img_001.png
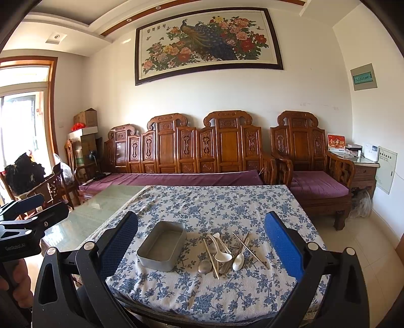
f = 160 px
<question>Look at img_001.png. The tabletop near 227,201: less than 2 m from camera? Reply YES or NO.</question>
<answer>YES</answer>
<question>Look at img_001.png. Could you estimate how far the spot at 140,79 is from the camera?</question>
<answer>I'd estimate 1.650 m.</answer>
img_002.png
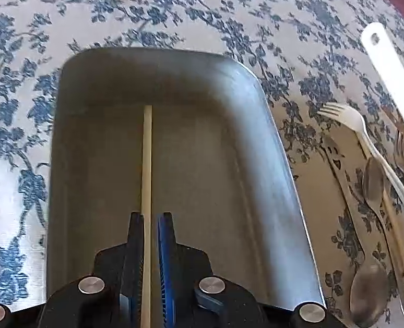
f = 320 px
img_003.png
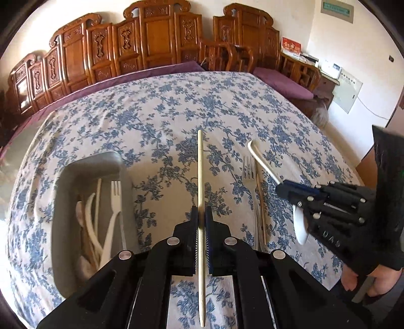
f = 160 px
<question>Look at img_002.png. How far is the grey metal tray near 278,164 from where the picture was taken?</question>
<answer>It's 0.177 m away.</answer>
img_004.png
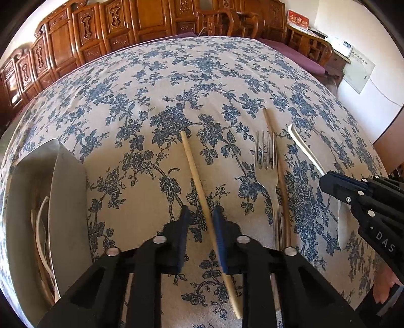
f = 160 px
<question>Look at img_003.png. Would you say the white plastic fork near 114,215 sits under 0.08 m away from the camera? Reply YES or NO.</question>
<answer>NO</answer>
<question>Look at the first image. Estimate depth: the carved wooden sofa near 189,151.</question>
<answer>Its depth is about 1.702 m.</answer>
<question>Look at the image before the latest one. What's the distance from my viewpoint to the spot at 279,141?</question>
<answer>Its depth is about 0.323 m.</answer>
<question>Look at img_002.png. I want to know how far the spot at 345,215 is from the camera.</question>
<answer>Estimated at 0.234 m.</answer>
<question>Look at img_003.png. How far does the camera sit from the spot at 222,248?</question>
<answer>The camera is 0.078 m from the spot at 222,248.</answer>
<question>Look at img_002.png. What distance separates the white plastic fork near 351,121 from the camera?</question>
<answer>Close to 0.263 m.</answer>
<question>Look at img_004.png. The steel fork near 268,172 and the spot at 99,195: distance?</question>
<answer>~0.175 m</answer>
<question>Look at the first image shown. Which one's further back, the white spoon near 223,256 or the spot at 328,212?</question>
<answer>The spot at 328,212 is further away.</answer>
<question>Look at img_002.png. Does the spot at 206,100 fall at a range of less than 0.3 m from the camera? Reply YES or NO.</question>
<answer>YES</answer>
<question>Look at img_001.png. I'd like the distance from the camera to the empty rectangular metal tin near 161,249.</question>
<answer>0.508 m or so.</answer>
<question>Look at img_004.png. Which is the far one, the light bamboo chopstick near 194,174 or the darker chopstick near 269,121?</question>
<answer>The darker chopstick sits farther back.</answer>
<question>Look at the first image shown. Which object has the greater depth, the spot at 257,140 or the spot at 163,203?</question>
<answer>Looks like the spot at 257,140.</answer>
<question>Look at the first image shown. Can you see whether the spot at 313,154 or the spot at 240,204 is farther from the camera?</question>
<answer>The spot at 313,154 lies farther out.</answer>
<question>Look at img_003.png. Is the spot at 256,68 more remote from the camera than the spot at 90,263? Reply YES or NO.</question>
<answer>YES</answer>
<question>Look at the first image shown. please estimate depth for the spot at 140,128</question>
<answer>Close to 1.860 m.</answer>
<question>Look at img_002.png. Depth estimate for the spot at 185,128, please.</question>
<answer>That's 0.226 m.</answer>
